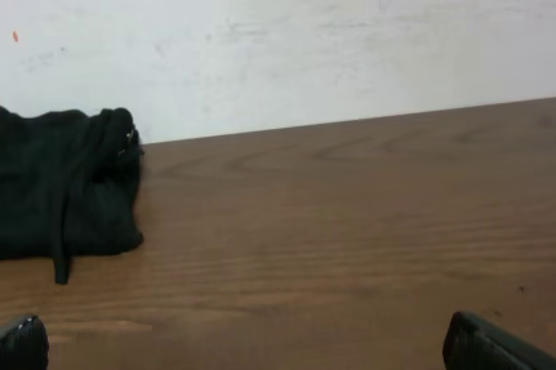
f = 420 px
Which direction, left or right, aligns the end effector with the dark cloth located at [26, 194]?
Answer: Left
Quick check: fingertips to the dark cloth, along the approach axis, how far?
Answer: 292 millimeters
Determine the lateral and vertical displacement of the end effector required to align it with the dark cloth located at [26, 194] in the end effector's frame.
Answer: Left: 207 millimeters, down: 114 millimeters
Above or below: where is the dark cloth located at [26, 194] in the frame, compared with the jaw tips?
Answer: Above
